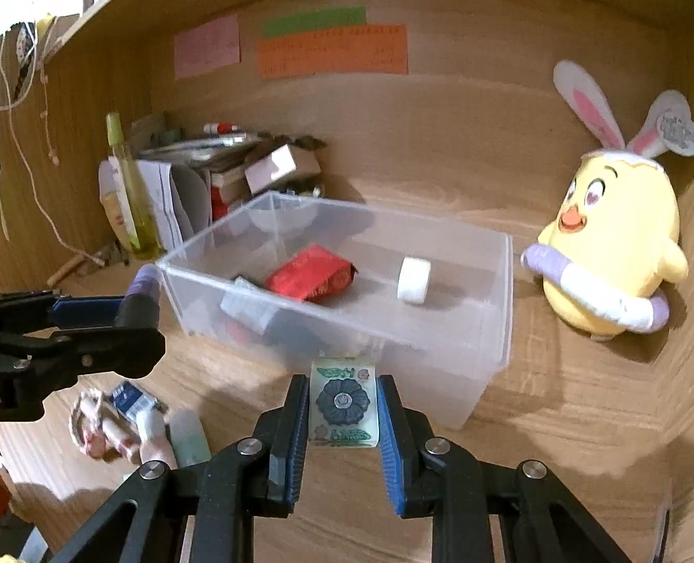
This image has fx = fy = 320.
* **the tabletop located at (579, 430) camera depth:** 17.4 cm
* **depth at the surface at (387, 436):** 8.8 cm
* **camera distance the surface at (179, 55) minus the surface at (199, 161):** 6.3 cm
